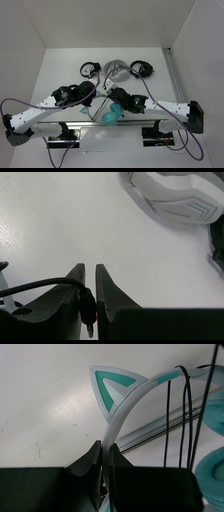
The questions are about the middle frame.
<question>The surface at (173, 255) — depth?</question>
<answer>39.6cm.</answer>
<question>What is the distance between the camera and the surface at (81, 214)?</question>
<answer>33.6cm.</answer>
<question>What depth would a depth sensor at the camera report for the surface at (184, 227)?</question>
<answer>41.1cm.</answer>
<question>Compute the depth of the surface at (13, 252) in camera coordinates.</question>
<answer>29.5cm.</answer>
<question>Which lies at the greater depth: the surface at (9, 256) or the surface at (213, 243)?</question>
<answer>The surface at (213, 243).</answer>
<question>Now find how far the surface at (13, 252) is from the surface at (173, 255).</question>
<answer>25.1cm.</answer>
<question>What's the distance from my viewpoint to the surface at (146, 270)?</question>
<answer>37.3cm.</answer>
